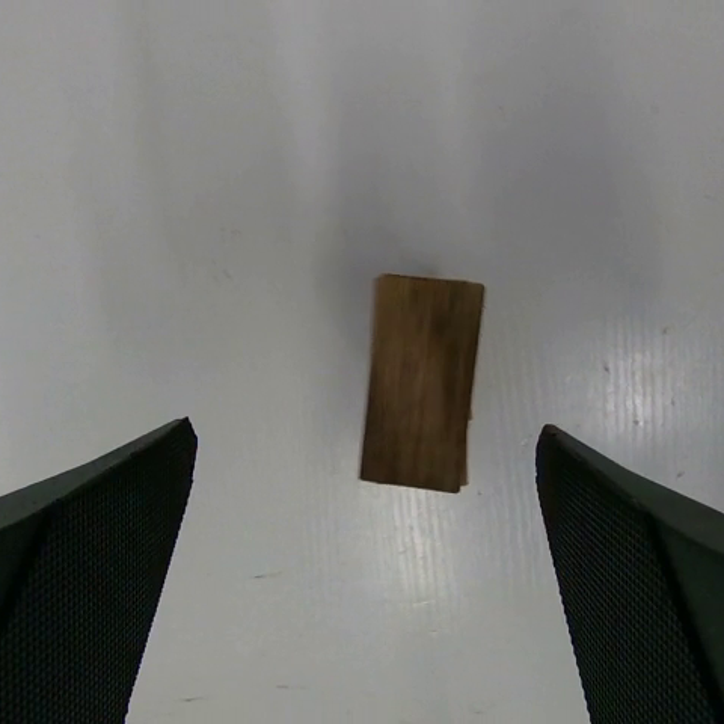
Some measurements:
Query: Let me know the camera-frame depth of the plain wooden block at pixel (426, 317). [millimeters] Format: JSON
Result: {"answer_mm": 181}
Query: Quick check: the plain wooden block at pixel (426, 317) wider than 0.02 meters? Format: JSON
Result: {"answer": true}
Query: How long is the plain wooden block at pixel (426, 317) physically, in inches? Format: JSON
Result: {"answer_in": 2.5}
